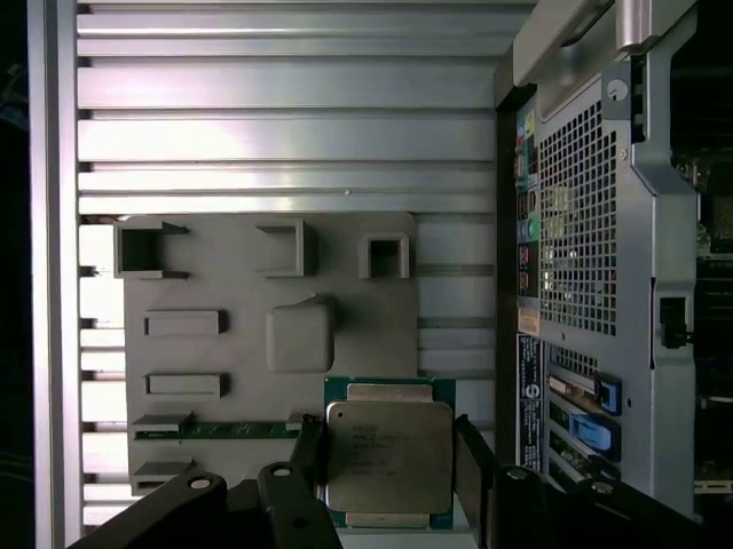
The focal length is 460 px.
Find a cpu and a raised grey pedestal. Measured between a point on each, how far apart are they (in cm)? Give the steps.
Cpu: at (387, 456), depth ≈ 15.0 cm
Raised grey pedestal: at (301, 334), depth ≈ 19.7 cm
Difference across the image ≈ 5.0 cm
Depth difference = 19.7 - 15.0 = 4.7 cm
Straight-line distance = sqrt(difference across the image^2 + depth difference^2) = sqrt(5.0^2 + 4.7^2) = 6.9 cm
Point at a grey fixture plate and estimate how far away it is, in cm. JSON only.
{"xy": [205, 286], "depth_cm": 33.5}
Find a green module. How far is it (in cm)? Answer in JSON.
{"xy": [223, 429], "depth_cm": 32.5}
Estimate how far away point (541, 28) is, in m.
0.241
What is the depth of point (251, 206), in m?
0.341
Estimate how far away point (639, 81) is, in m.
0.190
